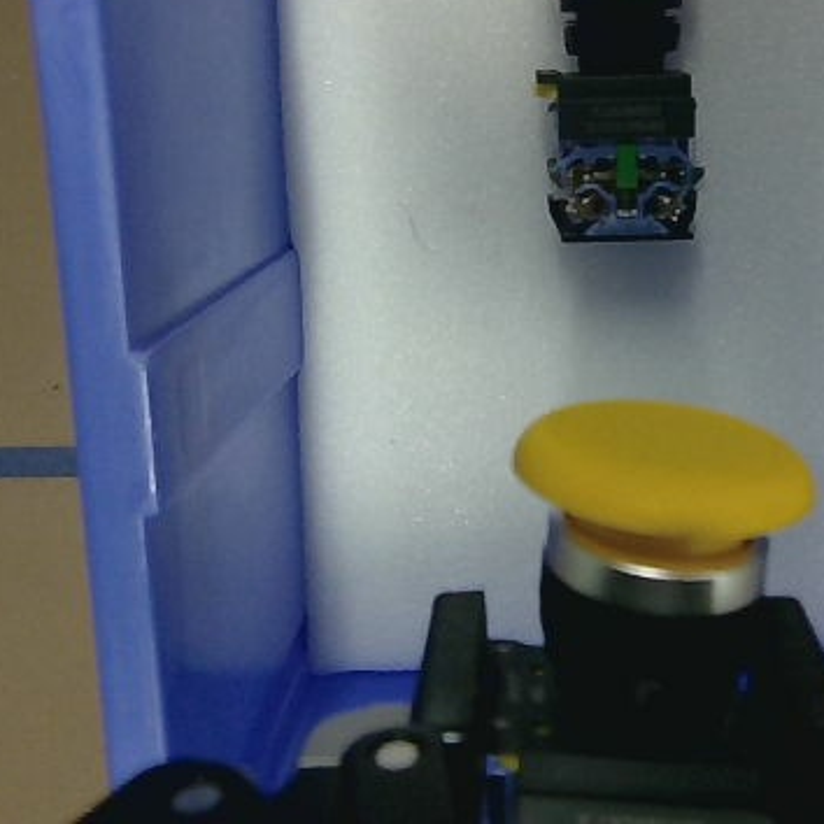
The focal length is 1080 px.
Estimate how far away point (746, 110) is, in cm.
28.3
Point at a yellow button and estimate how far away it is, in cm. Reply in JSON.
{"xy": [694, 480], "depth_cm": 14.5}
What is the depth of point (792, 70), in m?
0.281
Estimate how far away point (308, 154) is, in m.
0.284
